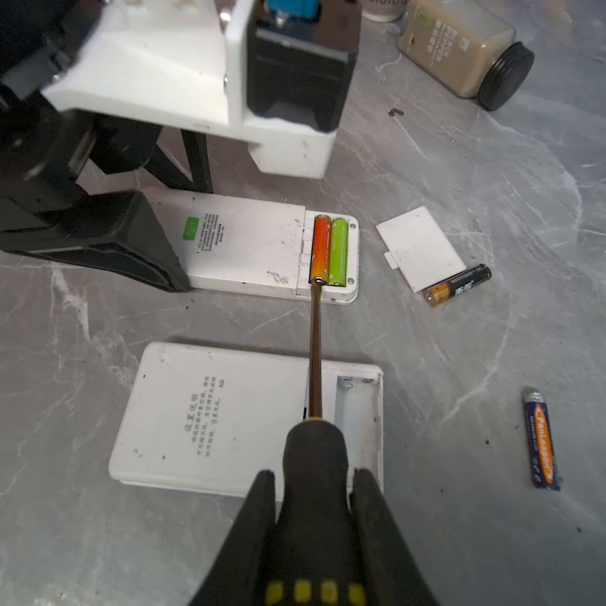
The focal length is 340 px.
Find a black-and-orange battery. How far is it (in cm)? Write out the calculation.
Pixel: (472, 276)
Edge pixels: (425, 300), (489, 269)
Apparent span = √((489 − 425)² + (300 − 269)²) = 71 px
Actual span ≈ 4.5 cm
Distance from the camera = focal length × actual span / apparent span = 340 × 4.5 / 71 = 21.5 cm
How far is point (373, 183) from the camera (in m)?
0.245
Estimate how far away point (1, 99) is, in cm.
10.2
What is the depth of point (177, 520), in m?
0.154
